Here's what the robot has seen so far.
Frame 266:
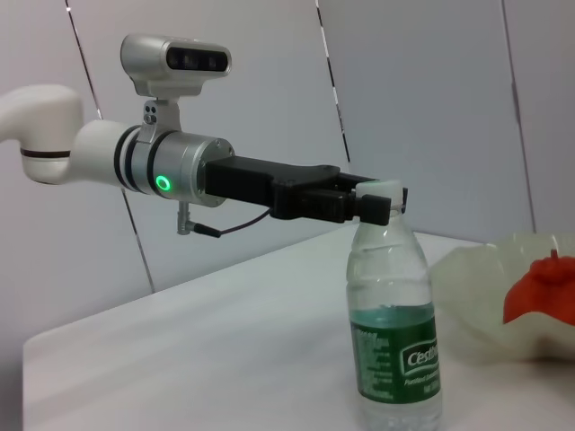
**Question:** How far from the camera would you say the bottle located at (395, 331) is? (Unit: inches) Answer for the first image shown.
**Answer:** 13.7 inches.

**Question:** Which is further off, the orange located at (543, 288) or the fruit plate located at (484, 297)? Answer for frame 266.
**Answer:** The fruit plate.

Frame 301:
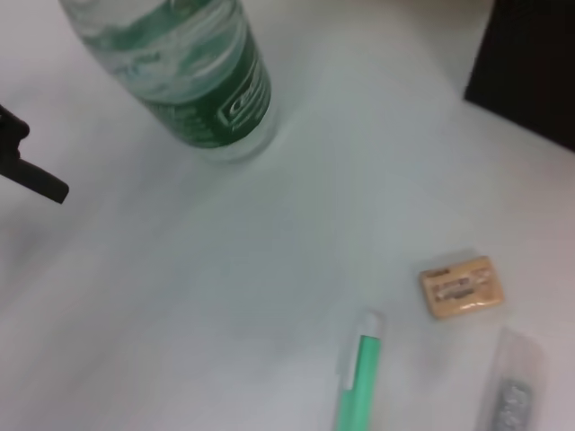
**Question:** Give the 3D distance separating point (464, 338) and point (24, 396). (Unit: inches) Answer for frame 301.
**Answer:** 8.6 inches.

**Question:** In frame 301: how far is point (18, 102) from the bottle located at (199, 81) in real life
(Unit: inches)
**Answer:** 6.7 inches.

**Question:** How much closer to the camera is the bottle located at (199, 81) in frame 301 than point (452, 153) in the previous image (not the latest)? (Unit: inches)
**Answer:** 21.8 inches.

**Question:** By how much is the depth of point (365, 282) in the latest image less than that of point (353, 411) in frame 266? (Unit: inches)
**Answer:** 6.4 inches.

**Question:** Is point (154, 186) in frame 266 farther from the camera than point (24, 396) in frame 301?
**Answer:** Yes.

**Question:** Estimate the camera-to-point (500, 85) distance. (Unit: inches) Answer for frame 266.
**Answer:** 25.8 inches.

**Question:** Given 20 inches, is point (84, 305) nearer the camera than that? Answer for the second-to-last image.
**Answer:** No.

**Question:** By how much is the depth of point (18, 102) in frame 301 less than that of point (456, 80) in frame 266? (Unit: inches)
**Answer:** 15.5 inches.

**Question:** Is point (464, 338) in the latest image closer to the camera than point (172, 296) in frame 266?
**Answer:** Yes.

